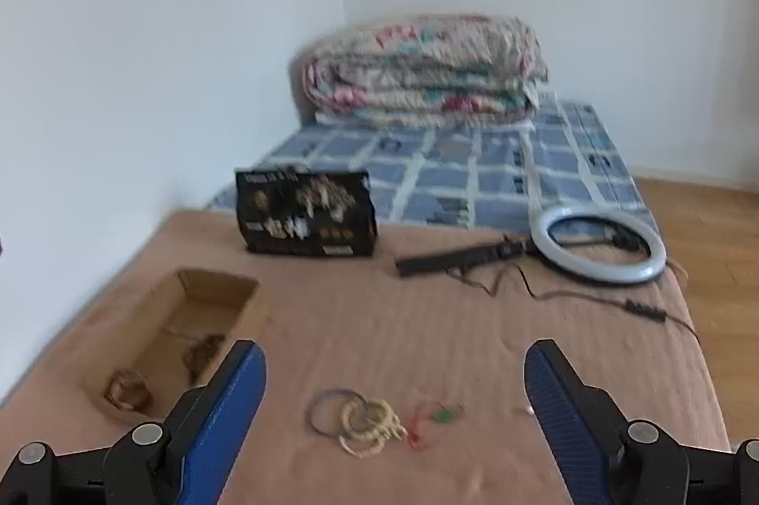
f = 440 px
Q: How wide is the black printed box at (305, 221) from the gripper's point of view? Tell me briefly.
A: Around 0.144 m, I'd say.
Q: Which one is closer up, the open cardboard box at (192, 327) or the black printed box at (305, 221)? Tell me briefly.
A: The open cardboard box is closest.
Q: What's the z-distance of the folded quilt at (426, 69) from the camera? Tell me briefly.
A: 1.204 m.
